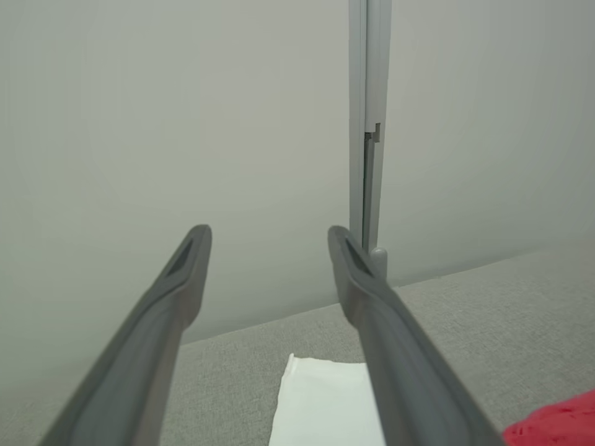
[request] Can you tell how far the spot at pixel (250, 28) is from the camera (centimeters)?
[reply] Looks like 41.3 cm.
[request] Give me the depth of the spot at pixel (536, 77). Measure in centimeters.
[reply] 54.9 cm from the camera.
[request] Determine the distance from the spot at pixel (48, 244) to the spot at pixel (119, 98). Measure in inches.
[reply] Looks like 11.0 in.
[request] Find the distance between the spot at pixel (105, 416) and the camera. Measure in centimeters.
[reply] Depth: 5.0 cm.
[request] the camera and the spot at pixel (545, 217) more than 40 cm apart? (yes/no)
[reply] yes
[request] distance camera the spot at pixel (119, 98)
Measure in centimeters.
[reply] About 41.1 cm.
